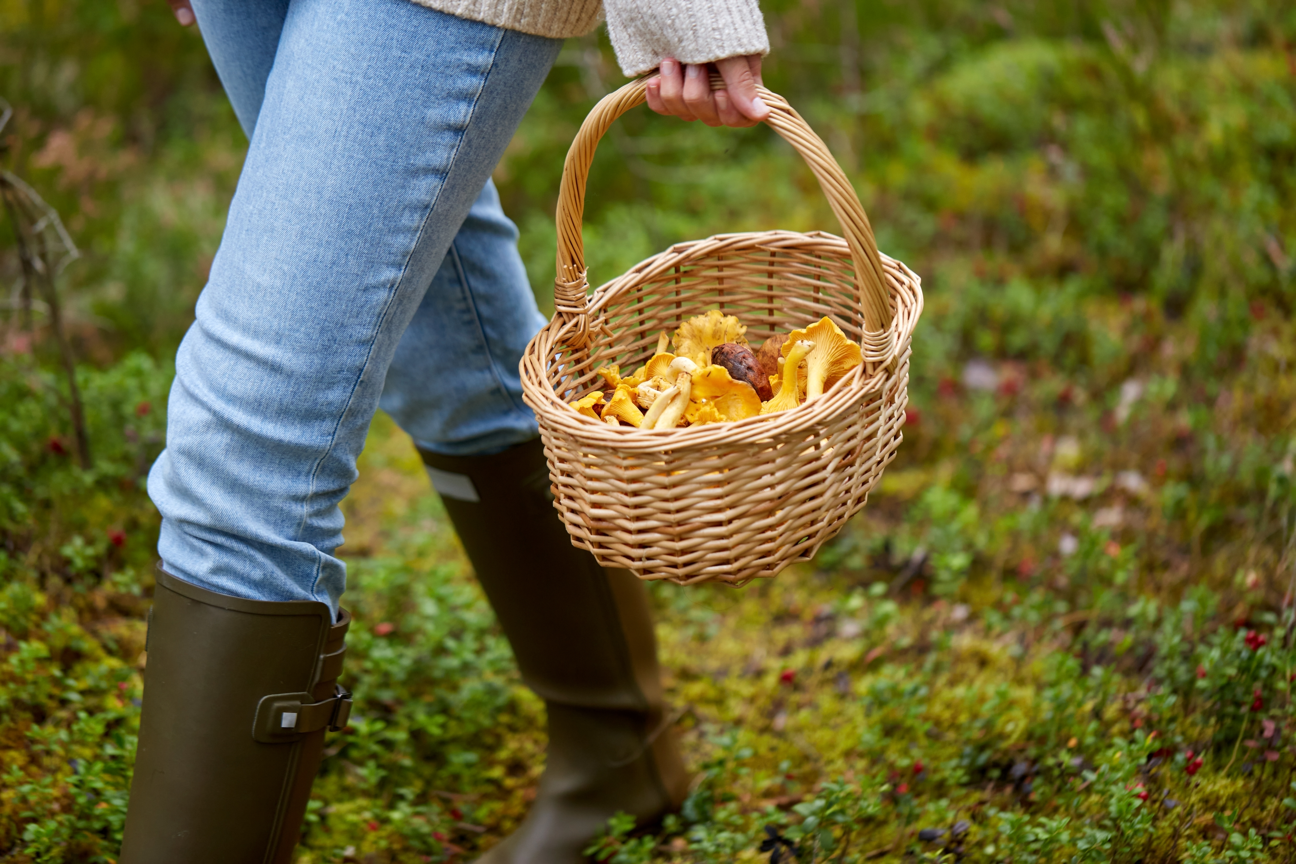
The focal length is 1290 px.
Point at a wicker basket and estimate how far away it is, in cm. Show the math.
Pixel: (719, 464)
Endpoints: (661, 577), (801, 118)
Apparent span = sqrt((801 - 661)^2 + (577 - 118)^2) = 480 px
Physical span: about 33.5 cm
Depth = focal length * physical span / apparent span = 1290 * 33.5 / 480 = 90.0 cm
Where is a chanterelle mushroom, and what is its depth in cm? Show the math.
Pixel: (823, 355)
Endpoints: (814, 398), (831, 319)
Apparent span = sqrt((831 - 814)^2 + (398 - 319)^2) = 81 px
Physical span: about 6.0 cm
Depth = focal length * physical span / apparent span = 1290 * 6.0 / 81 = 95.6 cm
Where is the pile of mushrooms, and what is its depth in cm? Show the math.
Pixel: (721, 375)
Endpoints: (570, 406), (858, 349)
Apparent span = sqrt((858 - 570)^2 + (406 - 349)^2) = 294 px
Physical span: about 22.1 cm
Depth = focal length * physical span / apparent span = 1290 * 22.1 / 294 = 97.0 cm
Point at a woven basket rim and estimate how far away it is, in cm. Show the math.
Pixel: (739, 428)
Endpoints: (525, 393), (910, 338)
Apparent span = sqrt((910 - 525)^2 + (393 - 338)^2) = 389 px
Physical span: about 26.1 cm
Depth = focal length * physical span / apparent span = 1290 * 26.1 / 389 = 86.6 cm
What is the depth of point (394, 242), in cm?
87.5
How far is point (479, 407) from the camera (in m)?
1.122
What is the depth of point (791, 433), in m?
0.855
